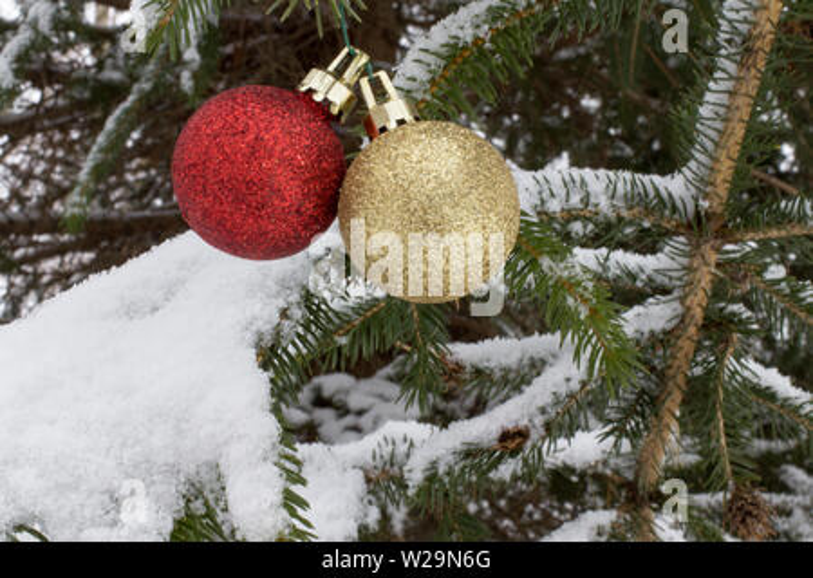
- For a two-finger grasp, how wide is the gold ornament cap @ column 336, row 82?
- Approx. 1.2 cm.
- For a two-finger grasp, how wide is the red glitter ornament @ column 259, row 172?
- Approx. 3.8 cm.
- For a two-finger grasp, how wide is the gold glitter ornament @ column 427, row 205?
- Approx. 3.8 cm.
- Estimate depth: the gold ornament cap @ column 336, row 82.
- Approx. 21.4 cm.
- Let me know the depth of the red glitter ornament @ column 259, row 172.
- Approx. 20.1 cm.
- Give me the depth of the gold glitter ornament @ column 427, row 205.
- Approx. 19.6 cm.
